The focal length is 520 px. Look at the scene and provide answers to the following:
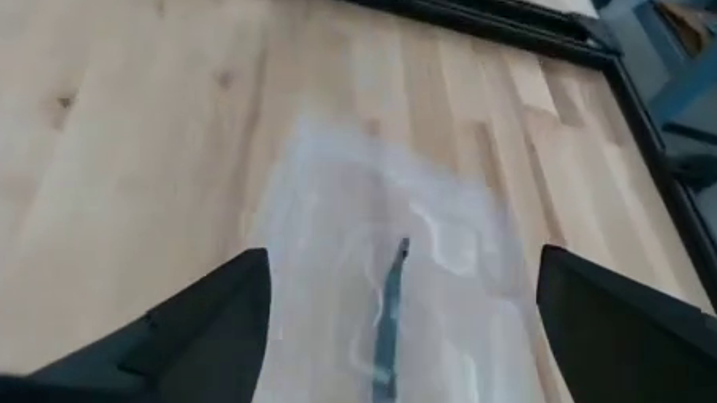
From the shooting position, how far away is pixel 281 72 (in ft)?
1.46

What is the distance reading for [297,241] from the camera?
354mm

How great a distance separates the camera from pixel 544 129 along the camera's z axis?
518mm

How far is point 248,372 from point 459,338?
28.2cm

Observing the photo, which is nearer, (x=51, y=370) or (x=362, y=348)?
(x=51, y=370)

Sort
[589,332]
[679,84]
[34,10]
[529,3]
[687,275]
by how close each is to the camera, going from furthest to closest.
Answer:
[679,84]
[529,3]
[687,275]
[34,10]
[589,332]

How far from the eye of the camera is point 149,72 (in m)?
0.40

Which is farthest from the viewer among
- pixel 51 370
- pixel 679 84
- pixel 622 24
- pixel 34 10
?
pixel 622 24

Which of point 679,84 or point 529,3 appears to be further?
point 679,84

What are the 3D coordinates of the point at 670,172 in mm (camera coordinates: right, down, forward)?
(313, -30, 514)

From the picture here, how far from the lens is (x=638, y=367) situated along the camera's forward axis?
0.07m

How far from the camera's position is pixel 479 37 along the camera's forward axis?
1.892 ft

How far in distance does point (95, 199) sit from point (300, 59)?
219mm

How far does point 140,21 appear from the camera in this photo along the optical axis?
0.42 meters

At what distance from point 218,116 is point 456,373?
0.25 m

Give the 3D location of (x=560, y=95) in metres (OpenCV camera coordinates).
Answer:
(0.222, -0.116, 0.562)

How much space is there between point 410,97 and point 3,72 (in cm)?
32.2

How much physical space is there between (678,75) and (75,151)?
1.63 m

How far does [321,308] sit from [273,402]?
65mm

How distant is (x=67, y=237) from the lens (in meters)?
0.30

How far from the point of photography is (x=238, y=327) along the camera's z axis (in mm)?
84

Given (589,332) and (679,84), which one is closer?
(589,332)

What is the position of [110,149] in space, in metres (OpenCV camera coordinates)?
(-0.169, -0.035, 0.347)
